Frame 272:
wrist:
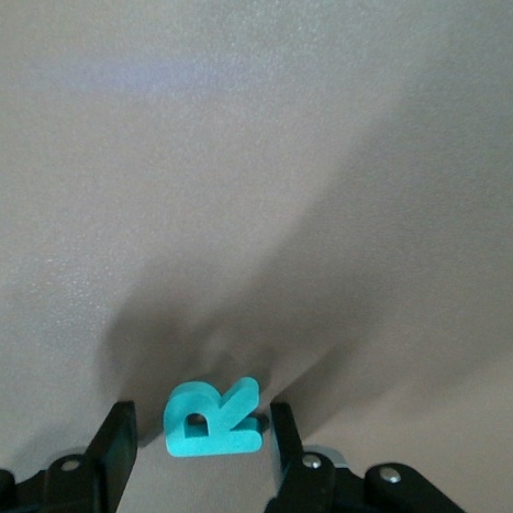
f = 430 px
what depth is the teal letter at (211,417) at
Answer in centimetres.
approximately 14.9 cm
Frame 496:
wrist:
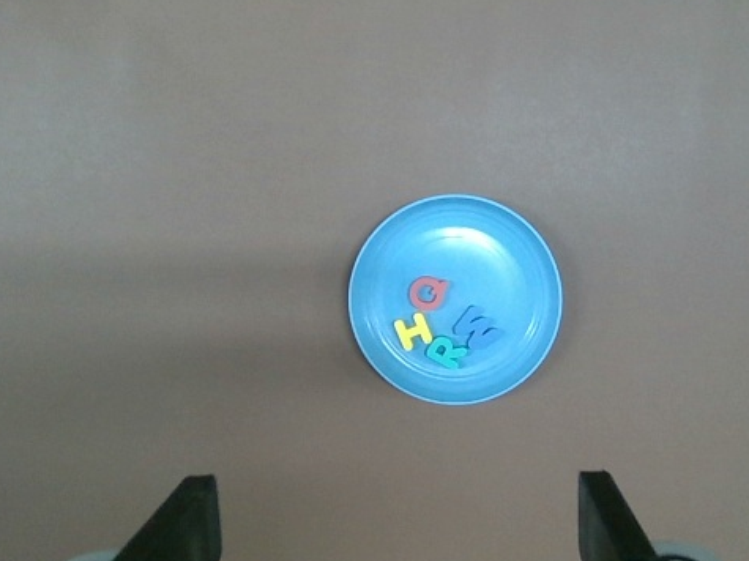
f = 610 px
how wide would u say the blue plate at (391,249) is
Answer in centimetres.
approximately 19.8 cm
